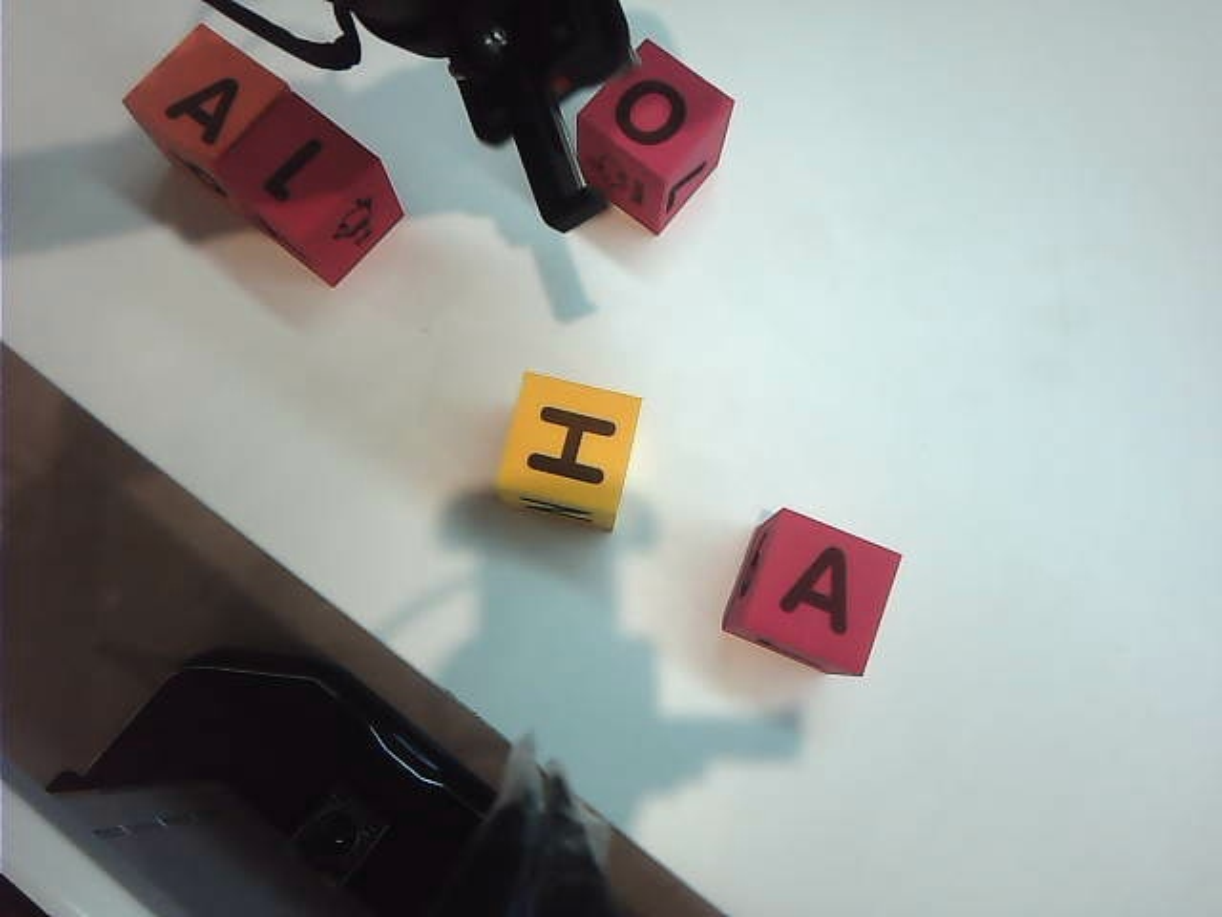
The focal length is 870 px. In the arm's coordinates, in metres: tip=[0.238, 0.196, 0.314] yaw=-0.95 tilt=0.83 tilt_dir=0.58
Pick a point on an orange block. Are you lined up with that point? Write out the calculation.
Orange block: at (205, 94)
Going straight down, the gripper lands at: (575, 723)
Offset right in the image ≈ -0.171 m
Offset up in the image ≈ 0.263 m
Image right, in the arm's axes = (cos(yaw), sin(yaw)) = (cos(-0.95), sin(-0.95)) = (0.582, -0.813)
Image up, in the arm's axes = (-sin(yaw), cos(yaw)) = (0.813, 0.582)
Move = offset right × image right + offset up × image up = -0.171 × (0.582, -0.813) + 0.263 × (0.813, 0.582) = (0.114, 0.292) m
New position = tip + move = (0.238, 0.196) + (0.114, 0.292) = (0.352, 0.488) m
Length of the move = √(0.114² + 0.292²) = 0.313 m
Lined up (within 0.02 m)? 0.313 ≥ 0.02, so no
